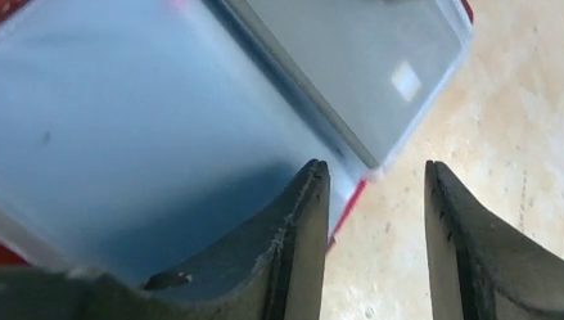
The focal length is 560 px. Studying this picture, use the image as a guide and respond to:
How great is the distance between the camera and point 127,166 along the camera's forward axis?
123mm

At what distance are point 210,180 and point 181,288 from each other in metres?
0.063

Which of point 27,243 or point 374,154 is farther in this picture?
point 374,154

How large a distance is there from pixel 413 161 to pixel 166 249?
3.78 inches

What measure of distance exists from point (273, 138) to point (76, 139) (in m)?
0.046

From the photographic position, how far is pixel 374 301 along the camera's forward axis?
0.189 metres

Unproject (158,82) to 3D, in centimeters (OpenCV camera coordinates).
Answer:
(-2.6, -1.7, 12.6)

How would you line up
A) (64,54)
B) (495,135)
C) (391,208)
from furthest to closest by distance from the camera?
(495,135), (391,208), (64,54)

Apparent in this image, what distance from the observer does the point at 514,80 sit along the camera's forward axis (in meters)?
0.225

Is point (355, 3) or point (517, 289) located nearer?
point (517, 289)

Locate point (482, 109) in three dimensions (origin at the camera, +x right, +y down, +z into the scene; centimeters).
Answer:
(8.0, -2.0, 21.4)

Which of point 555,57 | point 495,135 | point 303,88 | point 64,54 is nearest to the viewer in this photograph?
point 64,54

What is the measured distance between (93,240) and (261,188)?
0.041 meters

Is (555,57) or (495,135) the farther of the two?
(555,57)

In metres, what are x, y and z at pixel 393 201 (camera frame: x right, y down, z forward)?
(0.039, 0.014, 0.190)

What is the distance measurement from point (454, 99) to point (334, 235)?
73mm

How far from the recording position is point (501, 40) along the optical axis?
0.217 meters

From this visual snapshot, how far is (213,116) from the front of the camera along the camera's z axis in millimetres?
134

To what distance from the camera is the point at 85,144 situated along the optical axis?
0.388 feet

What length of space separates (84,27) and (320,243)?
6.6 cm

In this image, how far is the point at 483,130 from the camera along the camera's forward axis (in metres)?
0.216

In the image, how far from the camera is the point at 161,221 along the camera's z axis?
130mm

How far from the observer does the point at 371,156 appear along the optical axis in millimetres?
161
